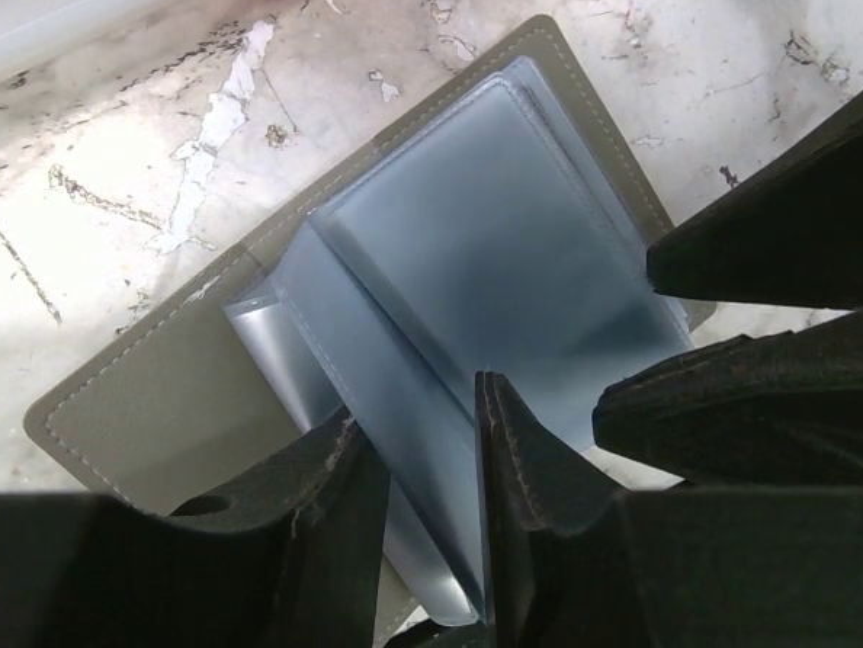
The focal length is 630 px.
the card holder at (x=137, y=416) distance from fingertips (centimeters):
8
